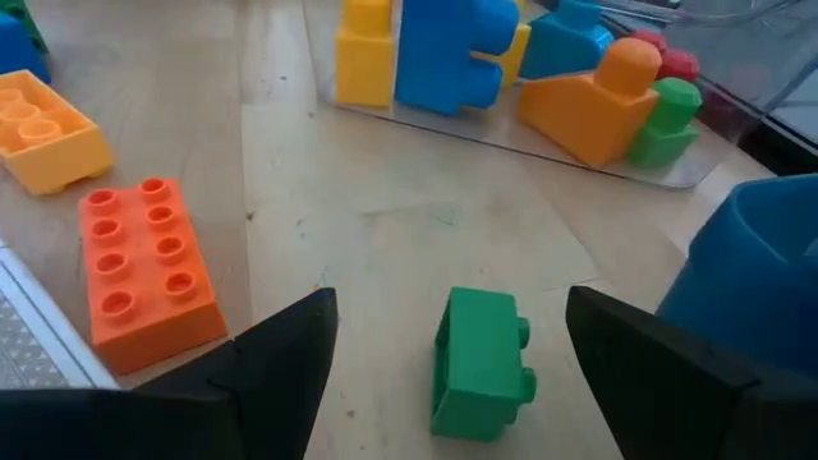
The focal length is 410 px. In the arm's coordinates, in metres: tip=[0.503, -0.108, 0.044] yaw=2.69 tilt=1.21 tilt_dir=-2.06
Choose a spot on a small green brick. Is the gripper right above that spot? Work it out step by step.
Small green brick: at (482, 364)
Spot straight below the gripper: (446, 318)
Error right in the image: about 0.009 m
Error up in the image: about -0.014 m
Image right, in the arm's axes = (cos(yaw), sin(yaw)) = (cos(2.69), sin(2.69)) = (-0.900, 0.436)
Image up, in the arm's axes = (-sin(yaw), cos(yaw)) = (-0.436, -0.900)
Move = error right * image right + error up * image up = 0.009 * (-0.900, 0.436) + (-0.014) * (-0.436, -0.900) = (-0.002, 0.017) m
Goal = tip + move = (0.503, -0.108) + (-0.002, 0.017) = (0.501, -0.091) m
Length of the move = sqrt((-0.002)^2 + 0.017^2) = 0.017 m
Lined up (within 0.02 m)? 0.017 < 0.02, so yes
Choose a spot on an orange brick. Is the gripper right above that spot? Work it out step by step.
Orange brick: at (142, 276)
Spot straight below the gripper: (446, 318)
Error right in the image: about -0.092 m
Error up in the image: about 0.015 m
Image right, in the arm's axes = (cos(yaw), sin(yaw)) = (cos(2.69), sin(2.69)) = (-0.900, 0.436)
Image up, in the arm's axes = (-sin(yaw), cos(yaw)) = (-0.436, -0.900)
Move = error right * image right + error up * image up = -0.092 * (-0.900, 0.436) + 0.015 * (-0.436, -0.900) = (0.076, -0.054) m
Goal = tip + move = (0.503, -0.108) + (0.076, -0.054) = (0.579, -0.162) m
Length of the move = sqrt(0.076^2 + (-0.054)^2) = 0.093 m
Lined up (within 0.02 m)? 0.093 >= 0.02, so no
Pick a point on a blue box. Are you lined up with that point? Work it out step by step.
Blue box: at (754, 243)
Spot straight below the gripper: (446, 318)
Error right in the image: about 0.070 m
Error up in the image: about 0.002 m
Image right, in the arm's axes = (cos(yaw), sin(yaw)) = (cos(2.69), sin(2.69)) = (-0.900, 0.436)
Image up, in the arm's axes = (-sin(yaw), cos(yaw)) = (-0.436, -0.900)
Move = error right * image right + error up * image up = 0.070 * (-0.900, 0.436) + 0.002 * (-0.436, -0.900) = (-0.064, 0.029) m
Goal = tip + move = (0.503, -0.108) + (-0.064, 0.029) = (0.439, -0.079) m
Length of the move = sqrt((-0.064)^2 + 0.029^2) = 0.070 m
Lined up (within 0.02 m)? 0.070 >= 0.02, so no
